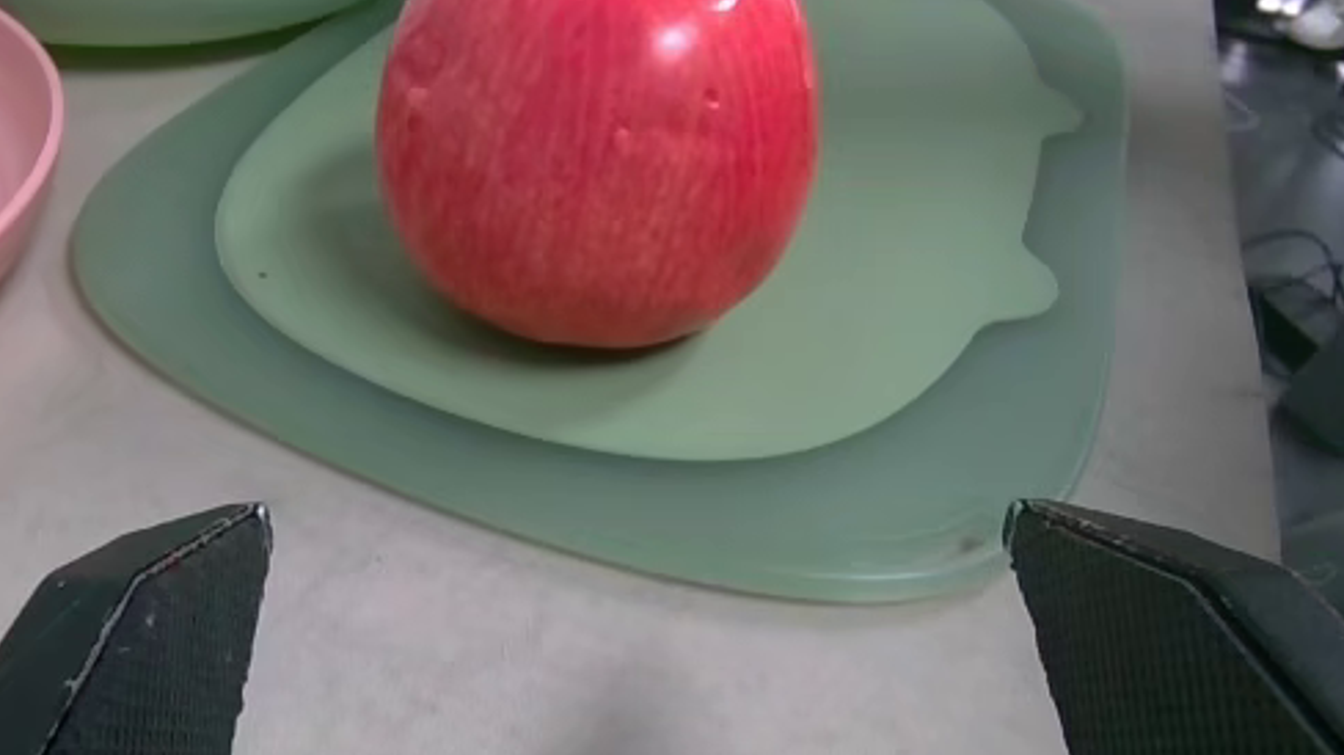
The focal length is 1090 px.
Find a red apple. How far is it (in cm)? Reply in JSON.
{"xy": [599, 114], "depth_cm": 15.9}
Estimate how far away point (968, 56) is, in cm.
32.0
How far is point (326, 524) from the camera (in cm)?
16.8
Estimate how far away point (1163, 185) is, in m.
0.278
